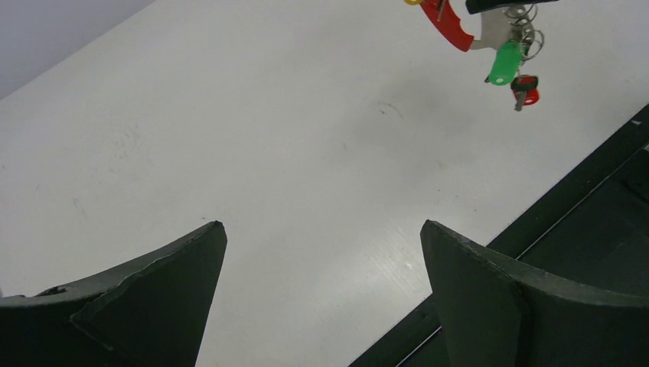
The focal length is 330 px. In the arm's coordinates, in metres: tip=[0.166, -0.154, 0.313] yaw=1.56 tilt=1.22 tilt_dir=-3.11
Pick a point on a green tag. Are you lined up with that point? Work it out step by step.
Green tag: pixel (505, 63)
Spot straight below the gripper: (353, 277)
Gap right in the picture ≈ 0.146 m
Gap up in the picture ≈ 0.169 m
Picture right, in the arm's axes = (cos(yaw), sin(yaw)) = (cos(1.56), sin(1.56)) = (0.011, 1.000)
Picture up, in the arm's axes = (-sin(yaw), cos(yaw)) = (-1.000, 0.011)
Move = gap right × picture right + gap up × picture up = 0.146 × (0.011, 1.000) + 0.169 × (-1.000, 0.011) = (-0.167, 0.148) m
Target = tip + move = (0.166, -0.154) + (-0.167, 0.148) = (-0.001, -0.006) m
Length of the move = √((-0.167)² + 0.148²) = 0.223 m
Lined up (within 0.02 m)? 0.223 ≥ 0.02, so no
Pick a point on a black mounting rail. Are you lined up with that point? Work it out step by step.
Black mounting rail: pixel (582, 176)
Spot straight below the gripper: (353, 277)
Gap right in the picture ≈ 0.305 m
Gap up in the picture ≈ 0.127 m
Picture right, in the arm's axes = (cos(yaw), sin(yaw)) = (cos(1.56), sin(1.56)) = (0.011, 1.000)
Picture up, in the arm's axes = (-sin(yaw), cos(yaw)) = (-1.000, 0.011)
Move = gap right × picture right + gap up × picture up = 0.305 × (0.011, 1.000) + 0.127 × (-1.000, 0.011) = (-0.124, 0.306) m
Target = tip + move = (0.166, -0.154) + (-0.124, 0.306) = (0.042, 0.152) m
Length of the move = √((-0.124)² + 0.306²) = 0.330 m
Lined up (within 0.02 m)? 0.330 ≥ 0.02, so no
